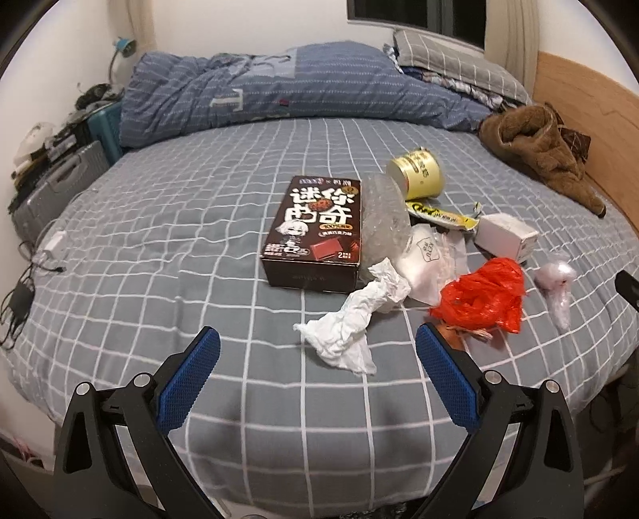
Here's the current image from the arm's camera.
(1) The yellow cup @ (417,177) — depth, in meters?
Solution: approx. 0.315 meters
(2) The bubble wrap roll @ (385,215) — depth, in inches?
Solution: approx. 8.6 inches
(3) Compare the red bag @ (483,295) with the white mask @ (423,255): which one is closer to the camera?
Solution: the red bag
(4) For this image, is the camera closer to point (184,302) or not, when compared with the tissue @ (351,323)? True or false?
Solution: false
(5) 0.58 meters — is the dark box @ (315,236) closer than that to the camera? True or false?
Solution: true
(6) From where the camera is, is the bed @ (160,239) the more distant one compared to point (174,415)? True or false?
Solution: true
